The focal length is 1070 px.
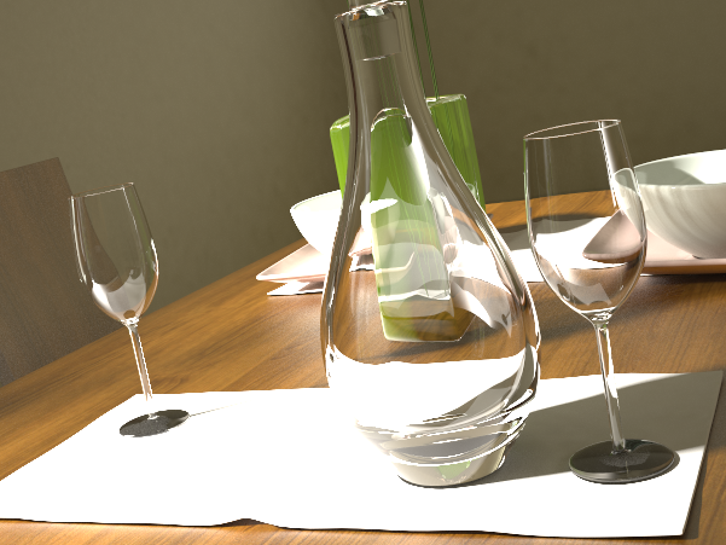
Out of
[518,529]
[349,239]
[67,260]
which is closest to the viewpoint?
[518,529]

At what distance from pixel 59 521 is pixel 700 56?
5.91m

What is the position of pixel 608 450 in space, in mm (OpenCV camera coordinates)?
(170, 124, 764)

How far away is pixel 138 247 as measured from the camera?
966mm

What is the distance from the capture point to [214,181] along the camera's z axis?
554 centimetres

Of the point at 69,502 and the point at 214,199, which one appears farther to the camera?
the point at 214,199

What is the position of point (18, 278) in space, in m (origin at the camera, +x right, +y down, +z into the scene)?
(-0.60, 0.01, 1.84)

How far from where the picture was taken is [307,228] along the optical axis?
1.49 meters

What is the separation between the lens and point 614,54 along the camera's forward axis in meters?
6.35

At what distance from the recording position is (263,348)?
1.24m

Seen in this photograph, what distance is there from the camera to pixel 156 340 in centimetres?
138

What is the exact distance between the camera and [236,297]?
155 cm

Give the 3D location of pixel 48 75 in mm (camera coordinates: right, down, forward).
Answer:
(-1341, -841, 4483)

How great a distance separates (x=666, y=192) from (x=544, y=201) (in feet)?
1.71

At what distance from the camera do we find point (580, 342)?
3.46 feet

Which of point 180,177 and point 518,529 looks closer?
point 518,529

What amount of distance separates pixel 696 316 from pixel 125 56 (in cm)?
427

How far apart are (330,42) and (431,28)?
645 millimetres

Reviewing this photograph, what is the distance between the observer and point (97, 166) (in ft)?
15.5

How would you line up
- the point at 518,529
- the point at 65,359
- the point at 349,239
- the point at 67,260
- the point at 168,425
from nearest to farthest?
the point at 518,529, the point at 349,239, the point at 168,425, the point at 65,359, the point at 67,260

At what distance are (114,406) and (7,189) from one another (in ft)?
2.97

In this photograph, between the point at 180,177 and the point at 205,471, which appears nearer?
the point at 205,471

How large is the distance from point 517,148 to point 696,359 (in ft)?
19.3
